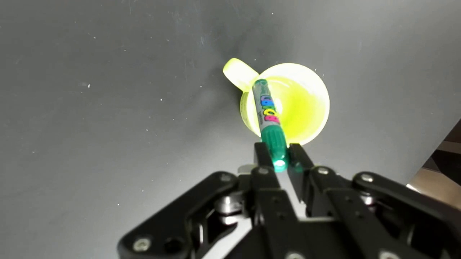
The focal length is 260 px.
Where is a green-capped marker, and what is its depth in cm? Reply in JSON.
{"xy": [272, 135], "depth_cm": 17.8}
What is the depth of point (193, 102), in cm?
36.0
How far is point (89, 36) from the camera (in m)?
0.345
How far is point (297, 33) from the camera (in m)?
0.359
